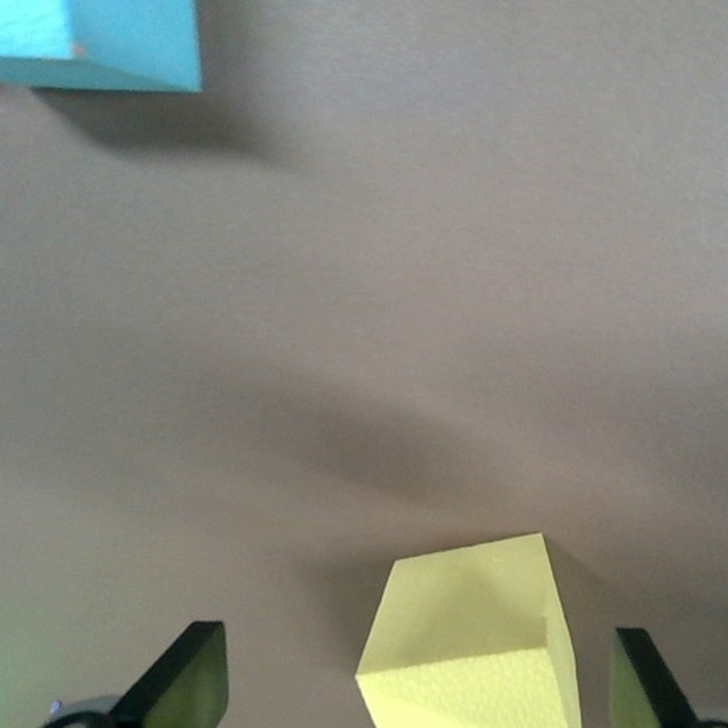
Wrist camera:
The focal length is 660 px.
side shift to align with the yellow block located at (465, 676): 1.1 centimetres to the right
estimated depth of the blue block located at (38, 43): 14.6 centimetres
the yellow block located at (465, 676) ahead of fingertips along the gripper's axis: 2.7 centimetres
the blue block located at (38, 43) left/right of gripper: left
